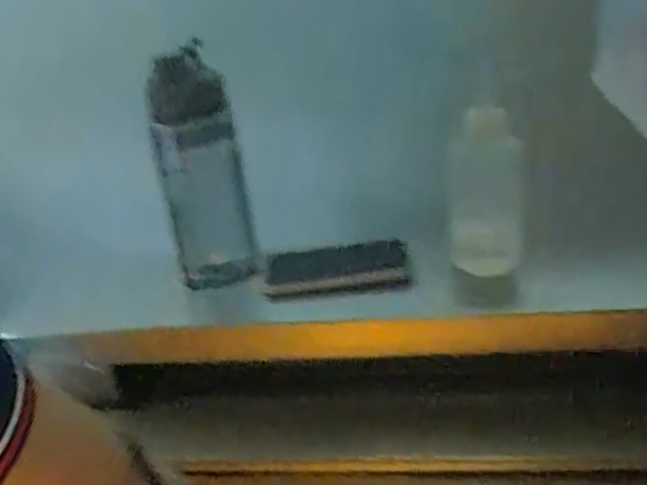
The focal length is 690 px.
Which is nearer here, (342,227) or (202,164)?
(202,164)

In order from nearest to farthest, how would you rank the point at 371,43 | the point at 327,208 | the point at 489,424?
the point at 371,43 → the point at 489,424 → the point at 327,208

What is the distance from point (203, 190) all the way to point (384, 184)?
23.9cm

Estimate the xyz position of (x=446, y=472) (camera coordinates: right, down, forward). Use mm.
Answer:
(116, 218, 654)

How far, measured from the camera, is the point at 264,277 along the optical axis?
77.8 centimetres

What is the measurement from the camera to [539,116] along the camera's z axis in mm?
568

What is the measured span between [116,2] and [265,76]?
7.42 inches

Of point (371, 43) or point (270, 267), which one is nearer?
point (371, 43)

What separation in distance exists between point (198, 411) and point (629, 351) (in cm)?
43.6

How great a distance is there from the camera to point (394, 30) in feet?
1.750

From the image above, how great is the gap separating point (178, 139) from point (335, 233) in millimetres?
380

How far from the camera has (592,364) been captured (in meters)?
0.674

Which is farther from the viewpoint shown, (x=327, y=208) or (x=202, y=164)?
(x=327, y=208)

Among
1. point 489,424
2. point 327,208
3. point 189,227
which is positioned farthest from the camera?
point 327,208

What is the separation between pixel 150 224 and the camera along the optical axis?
797 mm

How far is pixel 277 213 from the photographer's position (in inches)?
41.59

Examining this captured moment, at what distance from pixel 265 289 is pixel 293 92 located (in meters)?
0.230

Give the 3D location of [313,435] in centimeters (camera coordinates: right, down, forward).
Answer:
(-1.0, 19.8, 70.8)

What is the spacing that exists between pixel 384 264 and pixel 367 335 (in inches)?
3.71

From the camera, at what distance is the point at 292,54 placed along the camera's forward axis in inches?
29.67

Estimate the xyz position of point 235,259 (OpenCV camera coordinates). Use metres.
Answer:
(-0.100, 0.019, 0.786)

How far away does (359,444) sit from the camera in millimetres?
689

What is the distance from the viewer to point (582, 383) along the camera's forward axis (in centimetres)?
68.0
